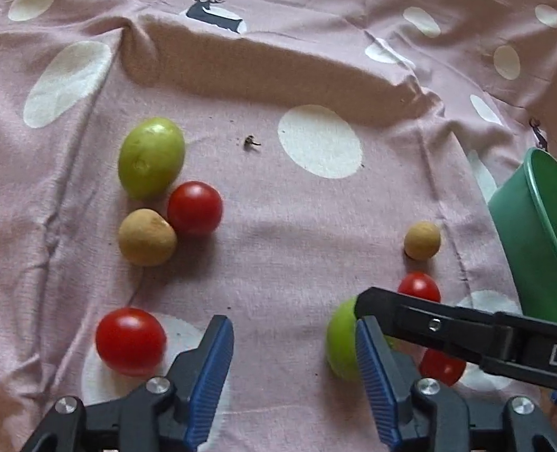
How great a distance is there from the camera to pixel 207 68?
0.210 m

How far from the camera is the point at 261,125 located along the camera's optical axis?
0.220 metres

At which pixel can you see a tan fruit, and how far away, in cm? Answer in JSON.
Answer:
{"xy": [147, 236], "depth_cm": 13.4}

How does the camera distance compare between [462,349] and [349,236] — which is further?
[349,236]

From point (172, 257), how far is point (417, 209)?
0.178 metres

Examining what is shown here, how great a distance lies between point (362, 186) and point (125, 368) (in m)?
0.187

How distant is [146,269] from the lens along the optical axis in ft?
0.485

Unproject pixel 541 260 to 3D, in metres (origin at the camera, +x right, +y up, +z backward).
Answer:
(0.177, -0.021, -0.165)

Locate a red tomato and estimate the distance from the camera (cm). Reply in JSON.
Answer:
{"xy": [131, 340], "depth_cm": 11.0}

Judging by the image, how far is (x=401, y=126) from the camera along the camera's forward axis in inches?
10.29

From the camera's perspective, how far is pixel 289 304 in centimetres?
16.4

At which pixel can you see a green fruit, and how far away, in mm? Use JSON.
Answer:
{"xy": [152, 157], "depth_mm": 144}

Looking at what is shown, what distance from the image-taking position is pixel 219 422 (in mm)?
124

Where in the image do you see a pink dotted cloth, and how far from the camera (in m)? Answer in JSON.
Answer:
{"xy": [299, 236], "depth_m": 0.186}

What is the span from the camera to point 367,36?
34.5 centimetres

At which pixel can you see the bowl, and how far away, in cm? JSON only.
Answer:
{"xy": [541, 226], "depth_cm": 16.5}

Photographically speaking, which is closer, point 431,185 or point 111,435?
point 111,435

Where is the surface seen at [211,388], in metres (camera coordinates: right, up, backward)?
(-0.020, -0.045, -0.082)

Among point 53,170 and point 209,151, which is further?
point 209,151

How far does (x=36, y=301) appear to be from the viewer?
0.317ft

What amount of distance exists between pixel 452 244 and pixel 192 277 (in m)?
0.177

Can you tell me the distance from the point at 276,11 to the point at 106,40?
215 millimetres
